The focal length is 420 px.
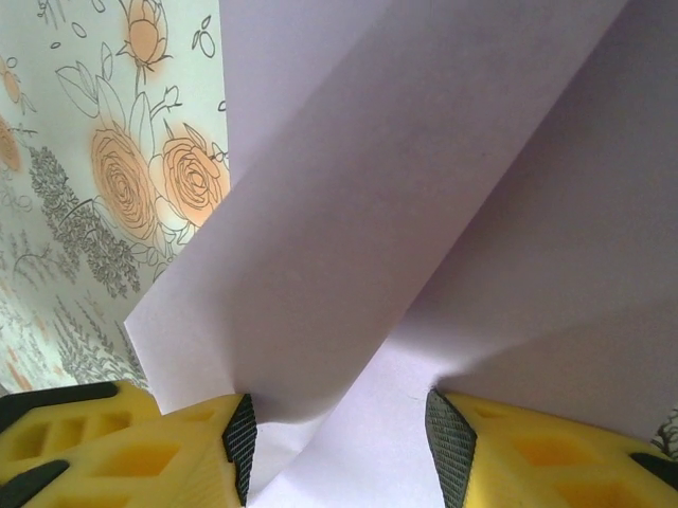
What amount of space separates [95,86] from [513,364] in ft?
0.462

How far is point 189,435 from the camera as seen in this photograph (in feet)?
0.230

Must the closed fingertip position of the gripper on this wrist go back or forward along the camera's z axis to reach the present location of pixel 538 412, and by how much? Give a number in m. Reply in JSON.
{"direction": "back", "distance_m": 0.017}

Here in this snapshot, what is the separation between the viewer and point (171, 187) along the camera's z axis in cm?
12.3

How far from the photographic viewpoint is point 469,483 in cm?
7.5

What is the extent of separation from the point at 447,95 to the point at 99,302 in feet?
0.643

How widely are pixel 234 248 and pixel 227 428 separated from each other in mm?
37

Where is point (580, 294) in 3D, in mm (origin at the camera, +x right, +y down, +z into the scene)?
(38, 7, 65)

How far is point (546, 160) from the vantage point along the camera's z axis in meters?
0.061

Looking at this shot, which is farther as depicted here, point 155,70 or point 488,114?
point 155,70

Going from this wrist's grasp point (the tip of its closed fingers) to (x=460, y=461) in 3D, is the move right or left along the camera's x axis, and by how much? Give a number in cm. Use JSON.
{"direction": "right", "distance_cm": 2.2}

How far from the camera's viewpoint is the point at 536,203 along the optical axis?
2.52 inches

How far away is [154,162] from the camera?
0.124m

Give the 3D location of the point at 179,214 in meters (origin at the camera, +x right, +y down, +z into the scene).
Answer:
(-0.050, -0.012, 0.126)

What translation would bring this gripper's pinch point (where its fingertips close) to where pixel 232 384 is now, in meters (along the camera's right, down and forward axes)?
(-0.027, -0.005, 0.003)

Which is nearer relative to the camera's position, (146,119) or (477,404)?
(477,404)

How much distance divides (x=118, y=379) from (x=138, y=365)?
0.041m

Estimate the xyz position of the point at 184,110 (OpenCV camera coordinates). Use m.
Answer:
(-0.041, -0.037, 0.107)

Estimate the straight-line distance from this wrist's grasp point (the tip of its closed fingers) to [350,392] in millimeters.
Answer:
15

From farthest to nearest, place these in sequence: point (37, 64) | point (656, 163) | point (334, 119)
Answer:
point (37, 64) → point (334, 119) → point (656, 163)

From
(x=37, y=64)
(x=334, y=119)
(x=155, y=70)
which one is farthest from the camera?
(x=37, y=64)

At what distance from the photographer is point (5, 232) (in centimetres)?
25.3

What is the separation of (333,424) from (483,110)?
0.309ft

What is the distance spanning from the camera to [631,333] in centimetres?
6.3

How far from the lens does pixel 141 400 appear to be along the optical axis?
5.09 inches

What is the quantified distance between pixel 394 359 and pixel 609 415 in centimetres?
4.2

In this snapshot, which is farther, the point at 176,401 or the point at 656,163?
the point at 176,401
